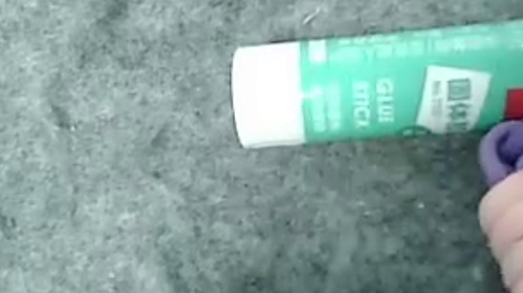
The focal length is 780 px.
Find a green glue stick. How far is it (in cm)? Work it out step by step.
Location: (404, 93)
Edge pixels: (412, 32), (422, 133)
Apparent span = √((422 − 412)² + (133 − 32)²) = 101 px
Physical span ≈ 1.9 cm
Depth = focal length × physical span / apparent span = 780 × 1.9 / 101 = 14.7 cm
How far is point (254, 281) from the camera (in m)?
0.154
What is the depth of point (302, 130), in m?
0.141
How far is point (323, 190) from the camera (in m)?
0.156
